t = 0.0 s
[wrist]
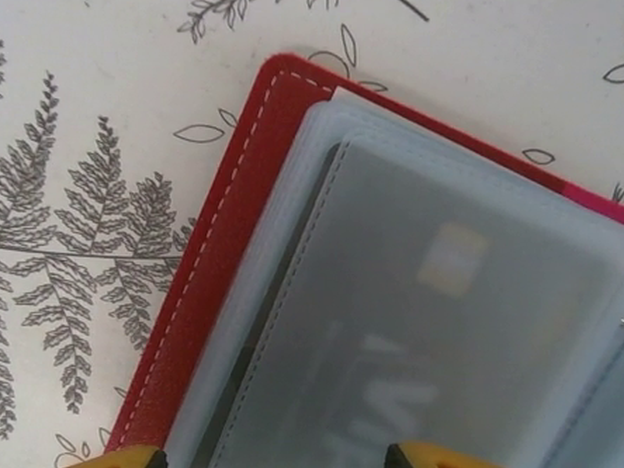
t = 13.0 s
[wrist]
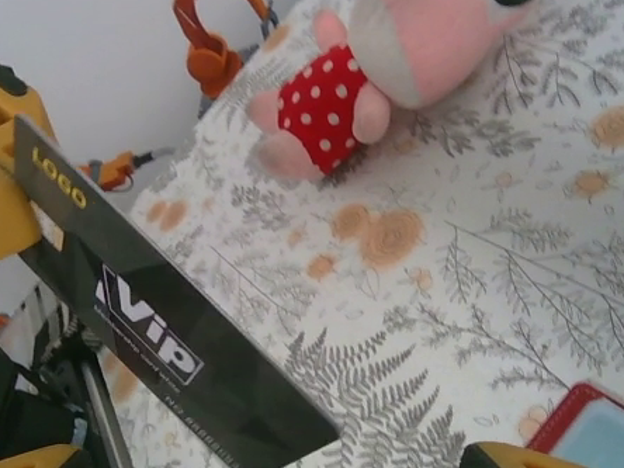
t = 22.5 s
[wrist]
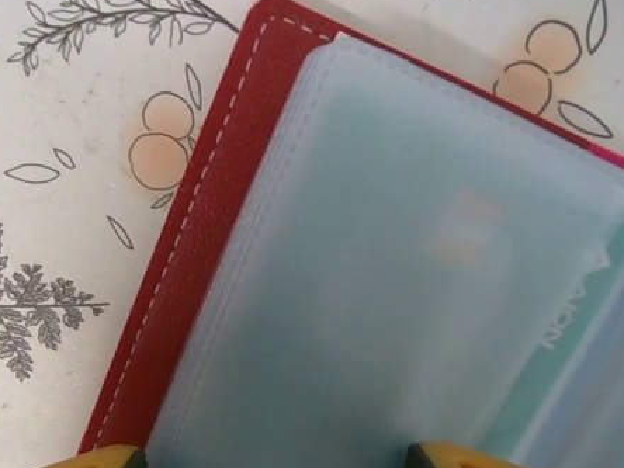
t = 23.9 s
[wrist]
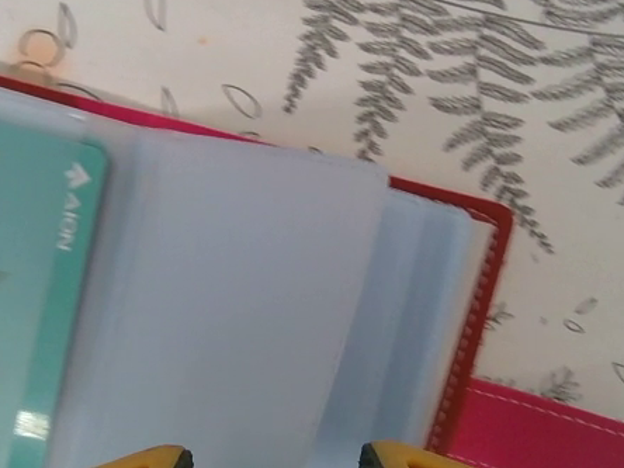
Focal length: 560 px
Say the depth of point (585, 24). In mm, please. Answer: Approximately 132 millimeters
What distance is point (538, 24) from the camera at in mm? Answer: Approximately 131 millimeters
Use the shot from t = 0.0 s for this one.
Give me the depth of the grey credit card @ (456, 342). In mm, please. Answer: Approximately 100 millimeters
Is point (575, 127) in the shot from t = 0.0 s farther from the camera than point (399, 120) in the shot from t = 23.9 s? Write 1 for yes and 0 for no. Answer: 0
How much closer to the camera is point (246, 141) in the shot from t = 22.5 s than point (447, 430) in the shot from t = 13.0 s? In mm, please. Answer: 188 millimeters
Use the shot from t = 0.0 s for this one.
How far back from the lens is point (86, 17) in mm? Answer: Approximately 103 millimeters
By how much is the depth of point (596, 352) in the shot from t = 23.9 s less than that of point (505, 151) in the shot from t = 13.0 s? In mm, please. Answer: 219 millimeters
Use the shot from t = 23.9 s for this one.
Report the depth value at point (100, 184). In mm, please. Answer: Approximately 116 millimeters
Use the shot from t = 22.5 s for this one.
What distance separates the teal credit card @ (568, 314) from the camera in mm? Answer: Approximately 91 millimeters
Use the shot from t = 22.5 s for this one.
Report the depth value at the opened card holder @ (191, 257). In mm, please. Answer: Approximately 91 millimeters
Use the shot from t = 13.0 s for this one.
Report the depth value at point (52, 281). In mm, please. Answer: Approximately 131 millimeters
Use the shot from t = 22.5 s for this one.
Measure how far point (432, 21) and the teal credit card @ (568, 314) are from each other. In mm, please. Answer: Approximately 52 millimeters
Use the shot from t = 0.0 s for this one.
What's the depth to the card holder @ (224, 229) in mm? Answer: Approximately 103 millimeters
